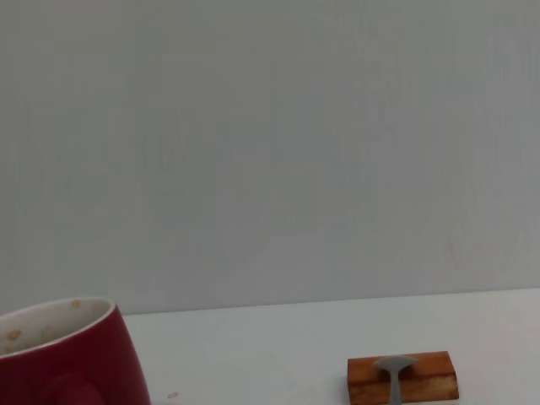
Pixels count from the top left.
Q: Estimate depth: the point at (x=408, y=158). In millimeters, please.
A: 450 millimeters
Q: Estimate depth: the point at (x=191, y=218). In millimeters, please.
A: 491 millimeters
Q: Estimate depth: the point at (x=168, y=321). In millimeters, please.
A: 494 millimeters
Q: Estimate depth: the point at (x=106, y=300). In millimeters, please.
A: 281 millimeters
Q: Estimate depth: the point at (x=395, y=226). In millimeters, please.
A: 464 millimeters
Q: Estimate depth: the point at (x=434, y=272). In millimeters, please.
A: 467 millimeters
